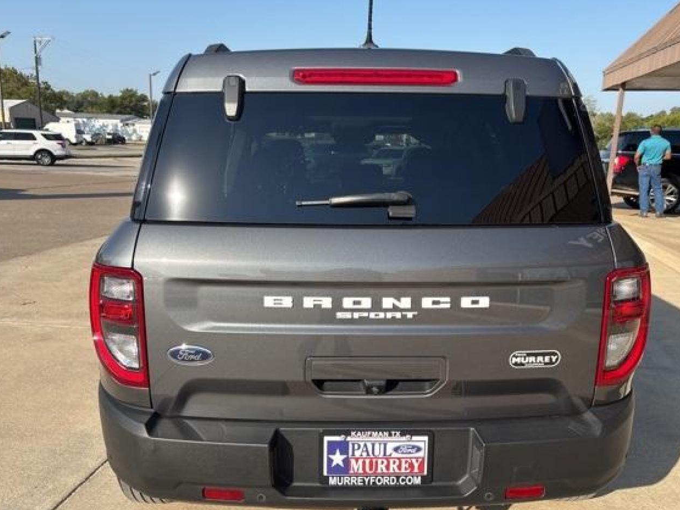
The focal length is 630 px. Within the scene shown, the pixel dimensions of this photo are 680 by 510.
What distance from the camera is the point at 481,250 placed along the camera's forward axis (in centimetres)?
203

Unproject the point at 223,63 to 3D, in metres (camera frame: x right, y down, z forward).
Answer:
(-0.41, -0.68, 2.26)

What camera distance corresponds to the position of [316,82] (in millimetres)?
2209

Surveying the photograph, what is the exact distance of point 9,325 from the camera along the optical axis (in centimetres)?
550

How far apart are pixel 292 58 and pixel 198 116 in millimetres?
391

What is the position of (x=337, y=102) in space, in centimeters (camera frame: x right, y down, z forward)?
(-1, -54, 224)

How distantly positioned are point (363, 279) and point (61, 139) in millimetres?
34624

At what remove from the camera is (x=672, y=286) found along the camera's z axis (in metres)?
7.35

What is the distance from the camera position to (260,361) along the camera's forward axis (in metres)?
2.05

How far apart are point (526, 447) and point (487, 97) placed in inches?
47.3

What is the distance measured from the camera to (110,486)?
121 inches

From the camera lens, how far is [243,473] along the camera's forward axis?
2050mm

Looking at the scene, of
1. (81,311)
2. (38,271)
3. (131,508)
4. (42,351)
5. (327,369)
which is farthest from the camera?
(38,271)

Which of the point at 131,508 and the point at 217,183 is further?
the point at 131,508

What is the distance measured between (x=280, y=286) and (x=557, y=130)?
113cm

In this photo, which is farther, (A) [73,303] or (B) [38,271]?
(B) [38,271]

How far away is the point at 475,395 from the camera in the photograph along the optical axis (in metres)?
2.11

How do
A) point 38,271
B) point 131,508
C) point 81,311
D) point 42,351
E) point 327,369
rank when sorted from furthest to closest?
point 38,271 > point 81,311 > point 42,351 > point 131,508 > point 327,369

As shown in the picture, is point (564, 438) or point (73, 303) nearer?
point (564, 438)

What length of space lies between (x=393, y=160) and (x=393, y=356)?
689 mm

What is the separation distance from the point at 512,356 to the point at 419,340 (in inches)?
12.7

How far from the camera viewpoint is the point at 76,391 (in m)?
4.16

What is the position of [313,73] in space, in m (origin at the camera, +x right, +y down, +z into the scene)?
(-0.09, -0.63, 2.21)
